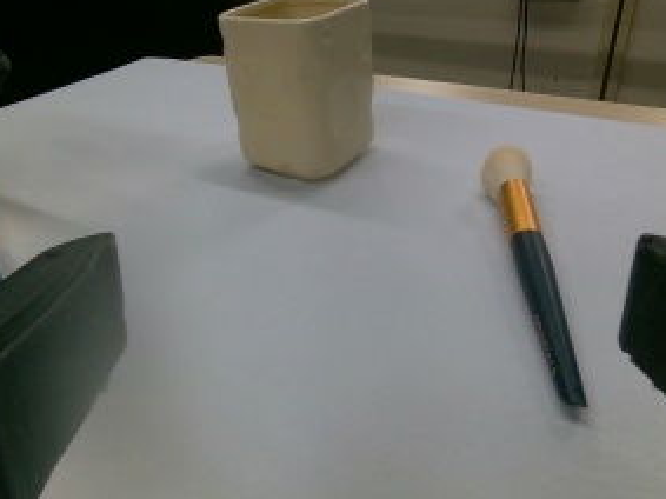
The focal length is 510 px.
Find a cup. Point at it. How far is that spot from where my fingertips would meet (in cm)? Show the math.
Where the fingertips would meet: at (364, 245), depth ≈ 11.2 cm
Cup: at (297, 45), depth ≈ 30.0 cm
Ahead = object depth − fingertip depth = 30.0 − 11.2 = 18.8 cm
Right of the fingertips ≈ -2.4 cm
Down from the fingertips ≈ -10.6 cm
Straight-line distance = √(ahead² + right² + down²) = √(18.8² + (-2.4)² + (-10.6)²) = 21.7 cm
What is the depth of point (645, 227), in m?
0.280
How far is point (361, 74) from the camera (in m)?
0.343
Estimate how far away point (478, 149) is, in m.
0.378
